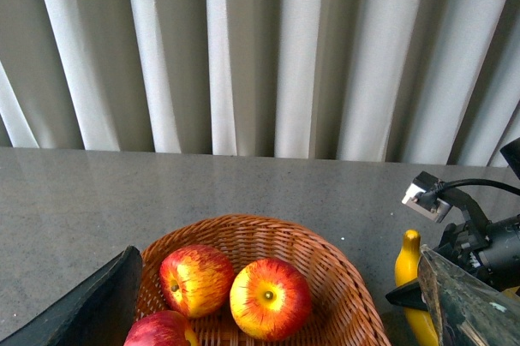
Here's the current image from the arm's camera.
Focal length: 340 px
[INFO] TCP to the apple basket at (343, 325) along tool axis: 12.5 centimetres
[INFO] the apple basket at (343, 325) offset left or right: right by 8.0 centimetres
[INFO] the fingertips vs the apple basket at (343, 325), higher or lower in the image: higher
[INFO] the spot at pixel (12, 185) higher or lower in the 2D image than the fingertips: higher
